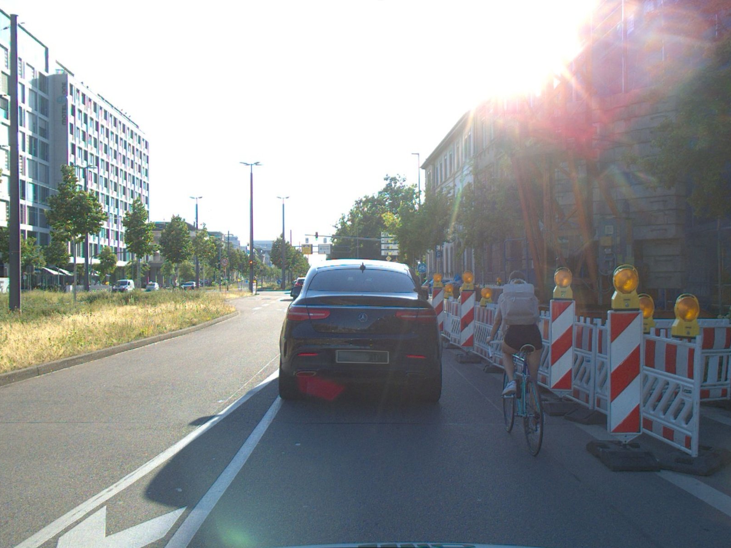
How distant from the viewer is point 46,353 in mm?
12307

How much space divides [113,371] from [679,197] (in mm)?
11142

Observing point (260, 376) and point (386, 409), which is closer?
point (386, 409)

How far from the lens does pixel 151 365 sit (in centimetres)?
1274

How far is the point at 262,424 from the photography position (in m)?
7.74

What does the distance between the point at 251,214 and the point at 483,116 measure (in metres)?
31.4

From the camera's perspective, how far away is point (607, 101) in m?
15.9

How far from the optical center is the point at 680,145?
468 inches

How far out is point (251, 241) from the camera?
72495 mm

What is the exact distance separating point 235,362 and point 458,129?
43.7m

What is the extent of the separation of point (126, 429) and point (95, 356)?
6162 millimetres

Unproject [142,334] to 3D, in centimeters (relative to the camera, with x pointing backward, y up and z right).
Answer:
(-1717, -134, -516)

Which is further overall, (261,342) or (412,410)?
(261,342)

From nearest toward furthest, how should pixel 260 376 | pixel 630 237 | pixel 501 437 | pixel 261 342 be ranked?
pixel 501 437, pixel 260 376, pixel 630 237, pixel 261 342

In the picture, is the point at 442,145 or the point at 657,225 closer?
the point at 657,225

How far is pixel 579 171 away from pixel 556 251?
169cm

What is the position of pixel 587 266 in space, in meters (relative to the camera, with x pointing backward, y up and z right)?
(-16.53, 0.17, 4.99)

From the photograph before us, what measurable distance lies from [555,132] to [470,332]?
13.6ft

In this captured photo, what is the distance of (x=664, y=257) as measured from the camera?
15.0 meters

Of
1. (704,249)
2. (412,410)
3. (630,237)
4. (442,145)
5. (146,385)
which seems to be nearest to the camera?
(412,410)

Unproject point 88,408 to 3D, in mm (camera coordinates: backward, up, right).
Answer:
(-8565, -1481, -3188)

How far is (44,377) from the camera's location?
433 inches

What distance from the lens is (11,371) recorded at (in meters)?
10.6
